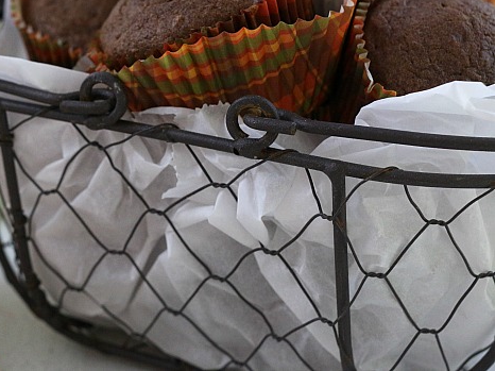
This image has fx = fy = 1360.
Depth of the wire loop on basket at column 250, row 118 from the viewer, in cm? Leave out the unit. 34.8
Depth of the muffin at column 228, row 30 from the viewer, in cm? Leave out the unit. 36.6
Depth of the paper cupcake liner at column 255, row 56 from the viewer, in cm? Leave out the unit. 36.2
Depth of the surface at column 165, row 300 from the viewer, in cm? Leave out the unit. 40.9
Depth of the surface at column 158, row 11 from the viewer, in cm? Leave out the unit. 37.6
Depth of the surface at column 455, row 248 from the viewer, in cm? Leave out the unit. 36.3
